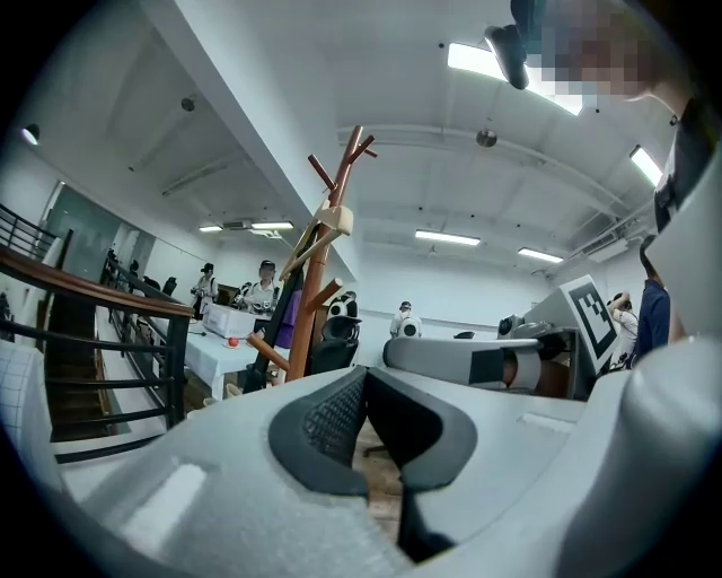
[request] How do the spot at pixel (429,373) and the spot at pixel (366,174) compare, which is closer to the camera? Tell me briefly.
[reply] The spot at pixel (429,373) is the nearer one.
[request] Give me the depth of the white table. (in metres) Tell me briefly. Answer NOT_FOUND if you can't see it.
[reply] 0.82 metres or so.
[request] What is the distance between the camera and the rack seen at (318,265), in metres? Tell me briefly. Answer NOT_FOUND if you can't see it.
[reply] Looks like 0.32 metres.
